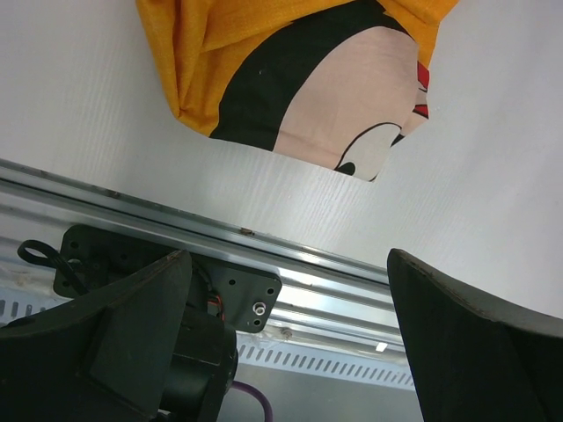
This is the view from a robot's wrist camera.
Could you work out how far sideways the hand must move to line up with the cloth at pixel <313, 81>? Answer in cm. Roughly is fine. right 2 centimetres
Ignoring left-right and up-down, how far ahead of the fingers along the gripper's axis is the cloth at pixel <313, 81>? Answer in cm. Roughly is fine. 15 centimetres
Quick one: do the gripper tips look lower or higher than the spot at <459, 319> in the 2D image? higher
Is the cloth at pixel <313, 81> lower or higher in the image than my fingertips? higher
